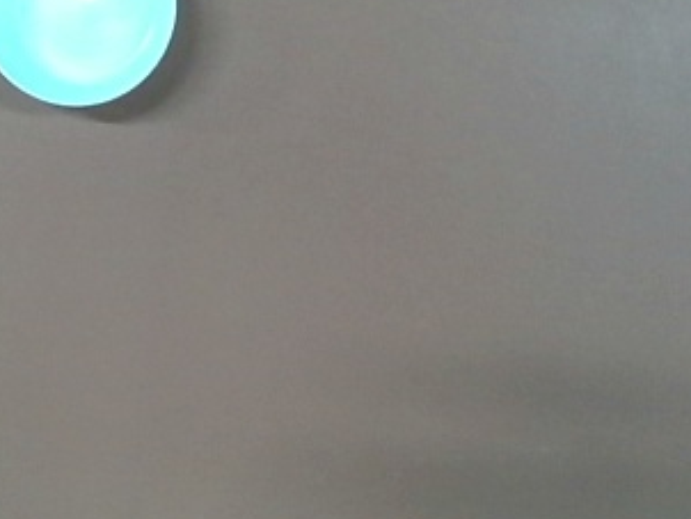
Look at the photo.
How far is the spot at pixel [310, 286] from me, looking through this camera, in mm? 579 mm
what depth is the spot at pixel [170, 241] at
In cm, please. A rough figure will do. 56 cm
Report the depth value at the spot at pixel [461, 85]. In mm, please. 567 mm
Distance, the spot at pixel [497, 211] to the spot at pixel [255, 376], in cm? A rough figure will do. 19 cm
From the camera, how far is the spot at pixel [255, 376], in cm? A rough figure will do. 58 cm
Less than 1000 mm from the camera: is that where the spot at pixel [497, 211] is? yes
